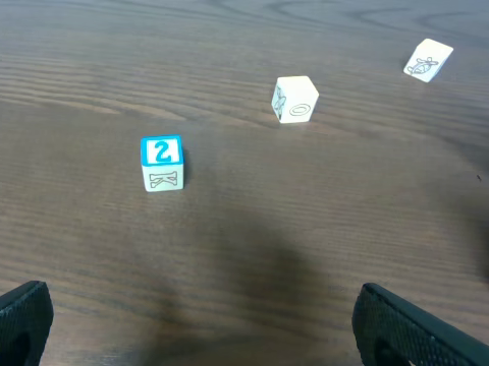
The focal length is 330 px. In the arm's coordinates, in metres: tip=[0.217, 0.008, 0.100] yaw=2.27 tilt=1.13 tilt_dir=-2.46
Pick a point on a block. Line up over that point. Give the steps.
Block: pixel (162, 156)
Where the gripper would land: below the picture
Offset right in the picture ≈ -0.023 m
Offset up in the picture ≈ 0.130 m
Picture right, in the arm's axes = (cos(yaw), sin(yaw)) = (cos(2.27), sin(2.27)) = (-0.644, 0.765)
Picture up, in the arm's axes = (-sin(yaw), cos(yaw)) = (-0.765, -0.644)
Move = offset right × picture right + offset up × picture up = -0.023 × (-0.644, 0.765) + 0.130 × (-0.765, -0.644) = (-0.085, -0.101) m
Goal = tip + move = (0.217, 0.008) + (-0.085, -0.101) = (0.132, -0.093) m
Length of the move = √((-0.085)² + (-0.101)²) = 0.132 m
Lined up before the move (within 0.02 m)? 0.132 ≥ 0.02, so no
